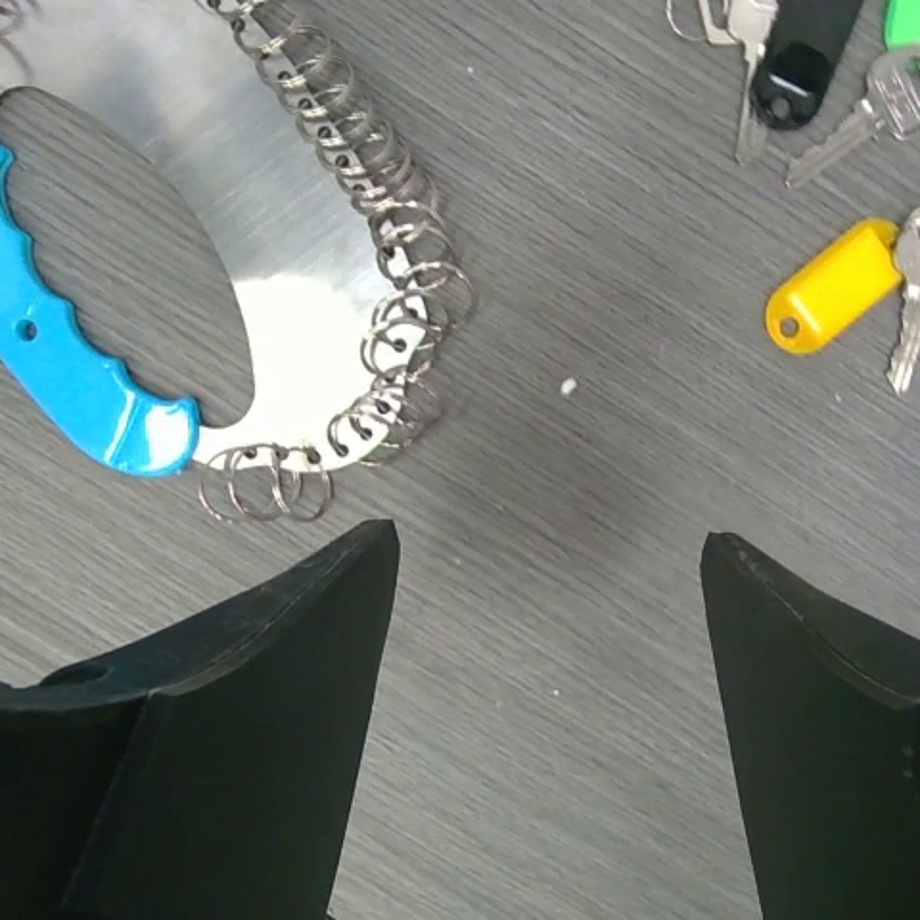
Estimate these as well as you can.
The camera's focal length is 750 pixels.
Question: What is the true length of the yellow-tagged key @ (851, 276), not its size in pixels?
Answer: Around 1.8 inches, longest side.

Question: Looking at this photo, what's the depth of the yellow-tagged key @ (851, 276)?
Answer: That's 8.6 inches.

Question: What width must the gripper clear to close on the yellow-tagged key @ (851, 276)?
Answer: Best guess: 0.8 inches.

